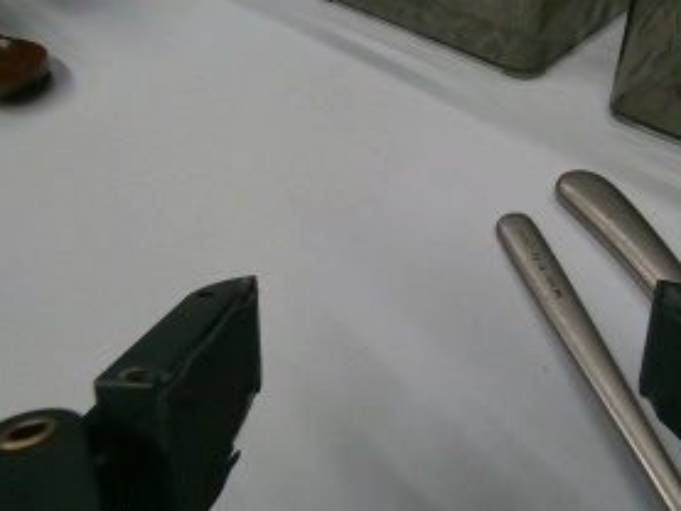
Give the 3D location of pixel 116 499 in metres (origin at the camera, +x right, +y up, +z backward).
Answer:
(-0.027, -0.030, -0.067)

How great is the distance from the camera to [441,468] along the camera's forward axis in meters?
0.126

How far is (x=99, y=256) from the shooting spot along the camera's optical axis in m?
0.200

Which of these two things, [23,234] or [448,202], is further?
[23,234]

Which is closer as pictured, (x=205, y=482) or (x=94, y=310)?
(x=205, y=482)

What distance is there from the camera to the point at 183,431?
0.219 feet

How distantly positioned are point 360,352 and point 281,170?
0.090 m

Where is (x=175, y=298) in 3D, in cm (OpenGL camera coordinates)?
(-5.3, -1.4, -18.0)

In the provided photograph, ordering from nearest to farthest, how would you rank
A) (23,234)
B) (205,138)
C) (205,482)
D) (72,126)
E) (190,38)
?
(205,482)
(23,234)
(205,138)
(72,126)
(190,38)

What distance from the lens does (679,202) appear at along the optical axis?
6.49 inches

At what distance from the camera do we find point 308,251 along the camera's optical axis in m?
0.182

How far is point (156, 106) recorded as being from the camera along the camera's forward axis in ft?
0.858

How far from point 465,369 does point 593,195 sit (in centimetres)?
7.5

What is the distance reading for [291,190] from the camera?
0.205 metres

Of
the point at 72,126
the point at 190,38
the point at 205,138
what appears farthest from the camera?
the point at 190,38

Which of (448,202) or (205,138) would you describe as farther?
(205,138)

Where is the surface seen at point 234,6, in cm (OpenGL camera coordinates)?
(-6.0, 14.5, -32.1)

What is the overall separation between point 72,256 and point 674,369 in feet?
0.634

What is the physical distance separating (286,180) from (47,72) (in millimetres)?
178

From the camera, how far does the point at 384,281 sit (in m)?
0.167

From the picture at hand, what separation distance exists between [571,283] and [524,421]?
1.84 inches

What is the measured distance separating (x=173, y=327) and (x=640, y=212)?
152 mm

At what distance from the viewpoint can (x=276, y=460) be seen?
13.6cm
